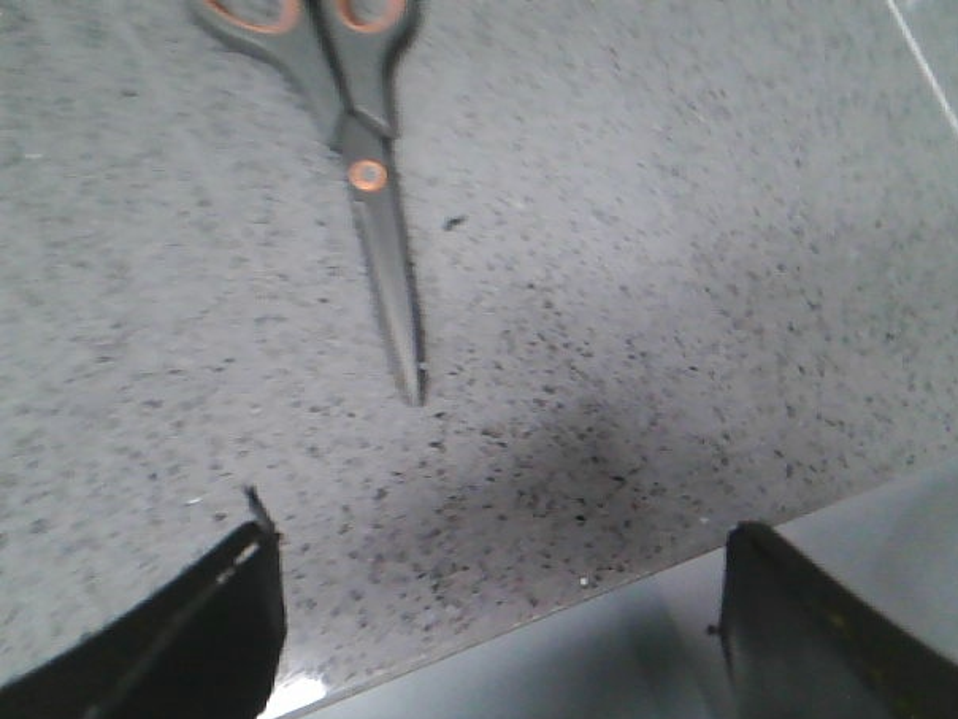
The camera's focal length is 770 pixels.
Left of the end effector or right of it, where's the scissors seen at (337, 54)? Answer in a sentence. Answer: For alignment with the scissors seen at (337, 54), the direction of travel is left.
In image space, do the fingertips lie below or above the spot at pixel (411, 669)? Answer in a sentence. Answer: The fingertips appear above the spot at pixel (411, 669) in the photo.
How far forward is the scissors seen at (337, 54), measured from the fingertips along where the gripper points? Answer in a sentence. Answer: The fingertips would draw even with the scissors seen at (337, 54) after a forward move of 20.1 cm.
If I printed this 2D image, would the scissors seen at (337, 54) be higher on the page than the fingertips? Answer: Yes.
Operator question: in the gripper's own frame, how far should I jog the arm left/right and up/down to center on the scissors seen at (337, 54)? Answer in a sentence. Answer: Aligning the claw with the scissors seen at (337, 54) in the end effector's frame takes 6.0 cm to the left and 7.6 cm up.
